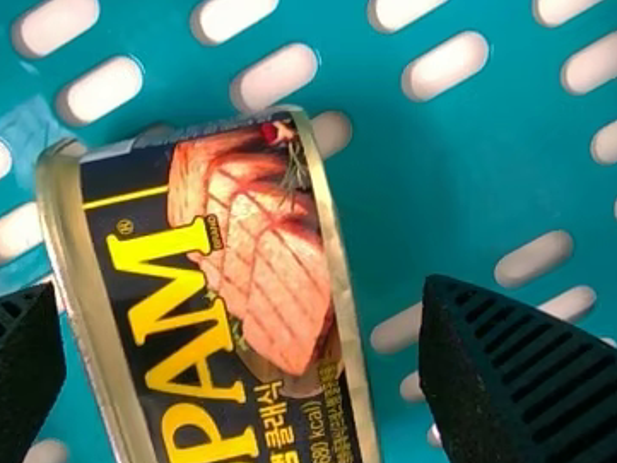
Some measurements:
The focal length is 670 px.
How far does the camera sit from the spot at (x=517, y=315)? About 4.5 inches from the camera.
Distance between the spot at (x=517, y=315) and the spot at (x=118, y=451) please roughly 3.0 inches
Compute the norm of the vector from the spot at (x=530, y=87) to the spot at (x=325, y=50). The distance is about 2.0 inches.
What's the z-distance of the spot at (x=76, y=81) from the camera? I'd estimate 6.2 inches.
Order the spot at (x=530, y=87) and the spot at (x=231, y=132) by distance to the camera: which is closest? It's the spot at (x=231, y=132).
